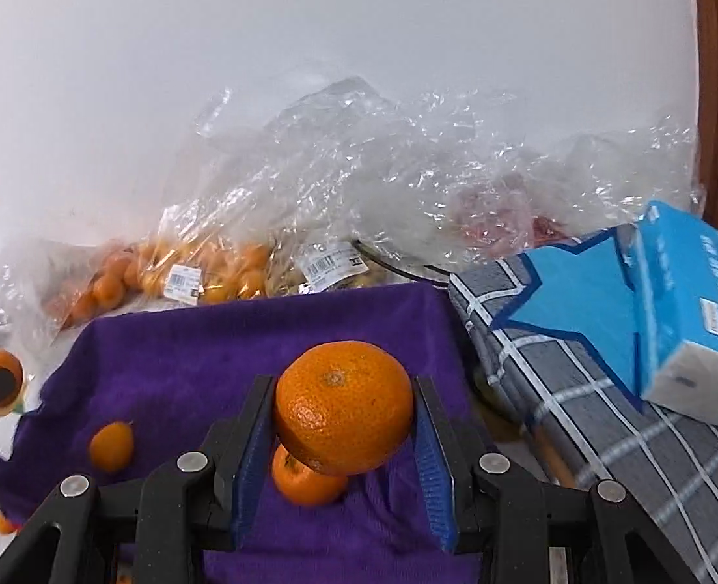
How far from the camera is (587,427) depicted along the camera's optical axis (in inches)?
6.69

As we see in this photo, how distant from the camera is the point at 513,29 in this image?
324 millimetres

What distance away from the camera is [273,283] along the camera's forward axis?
1.181 ft

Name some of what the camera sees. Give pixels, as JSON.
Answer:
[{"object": "blue tissue pack", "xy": [701, 311]}, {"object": "folded grey checked cloth", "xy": [681, 461]}]

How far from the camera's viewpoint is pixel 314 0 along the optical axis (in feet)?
1.060

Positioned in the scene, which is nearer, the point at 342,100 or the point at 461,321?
the point at 461,321

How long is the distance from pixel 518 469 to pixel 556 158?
1.256 feet

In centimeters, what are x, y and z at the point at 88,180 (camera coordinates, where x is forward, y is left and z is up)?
(44.0, 36.7, 15.1)

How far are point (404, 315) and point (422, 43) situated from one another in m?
0.270

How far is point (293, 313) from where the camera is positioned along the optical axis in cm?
32.0

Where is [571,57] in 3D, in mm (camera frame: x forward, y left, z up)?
(330, -230, 248)

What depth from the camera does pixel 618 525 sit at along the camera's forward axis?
0.055m

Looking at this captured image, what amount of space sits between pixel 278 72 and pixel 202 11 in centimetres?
11.6

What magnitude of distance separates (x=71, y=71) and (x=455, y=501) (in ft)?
1.886

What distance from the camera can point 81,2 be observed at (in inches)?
11.89

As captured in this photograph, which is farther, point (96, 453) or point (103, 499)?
point (96, 453)

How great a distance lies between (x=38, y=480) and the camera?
0.692 ft

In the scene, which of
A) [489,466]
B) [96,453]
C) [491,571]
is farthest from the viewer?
[96,453]
